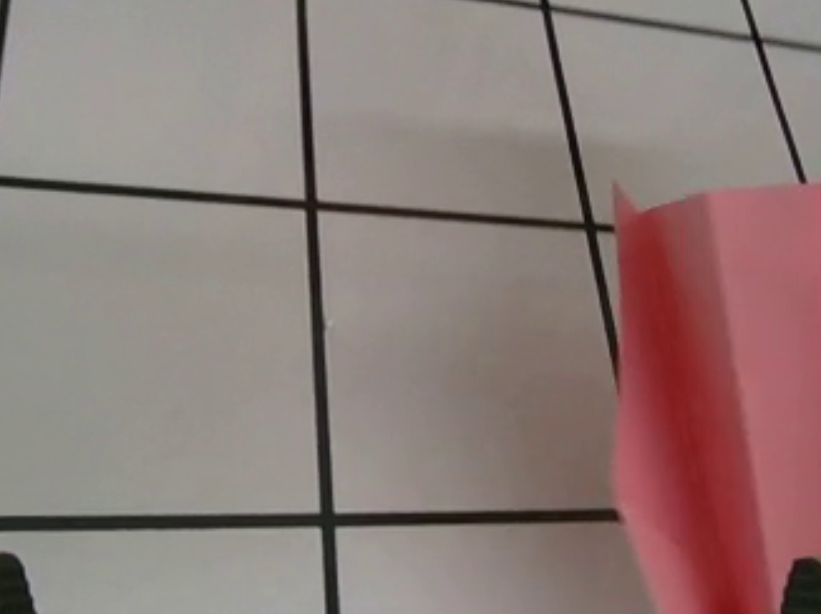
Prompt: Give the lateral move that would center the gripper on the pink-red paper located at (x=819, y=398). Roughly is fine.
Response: 10 cm to the right

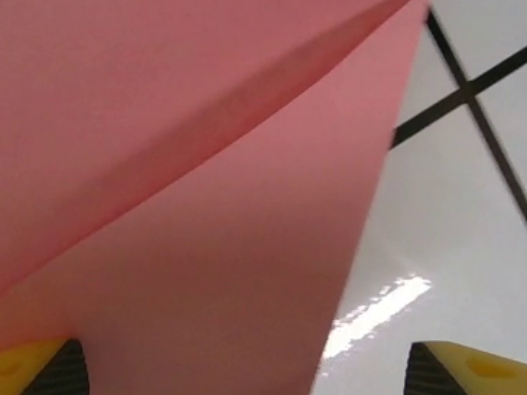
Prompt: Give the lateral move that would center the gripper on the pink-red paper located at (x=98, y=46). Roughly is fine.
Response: 3 cm to the left

